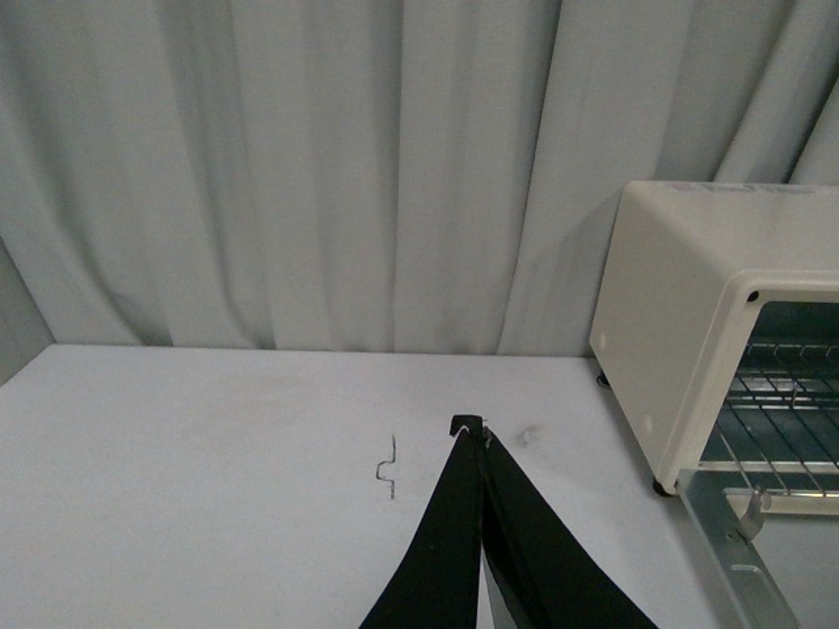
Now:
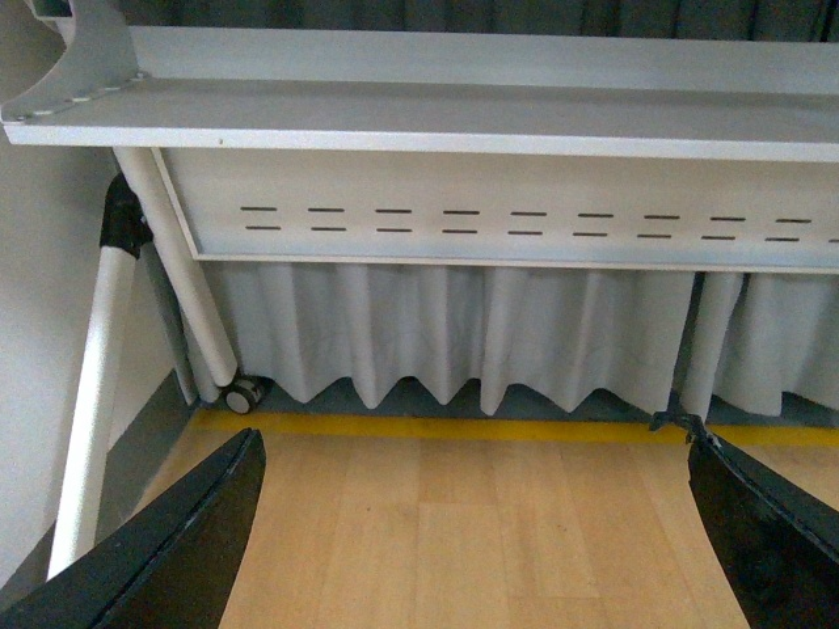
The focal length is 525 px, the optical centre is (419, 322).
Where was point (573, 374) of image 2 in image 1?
hidden
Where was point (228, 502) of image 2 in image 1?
on the gripper
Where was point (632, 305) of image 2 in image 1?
hidden
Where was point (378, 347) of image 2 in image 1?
hidden
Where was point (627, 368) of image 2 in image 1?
hidden
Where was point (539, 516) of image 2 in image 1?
hidden
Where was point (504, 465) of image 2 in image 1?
hidden
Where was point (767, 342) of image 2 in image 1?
hidden
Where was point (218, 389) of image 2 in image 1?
hidden
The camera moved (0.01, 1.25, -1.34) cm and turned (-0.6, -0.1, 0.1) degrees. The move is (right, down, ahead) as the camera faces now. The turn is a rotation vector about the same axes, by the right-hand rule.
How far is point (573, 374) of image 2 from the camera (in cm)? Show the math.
Match in image 1: hidden, so can't triangulate
Depth ≈ 86.9 cm
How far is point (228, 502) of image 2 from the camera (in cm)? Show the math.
Match in image 1: it moves with the camera, so can't triangulate
Depth ≈ 8.4 cm
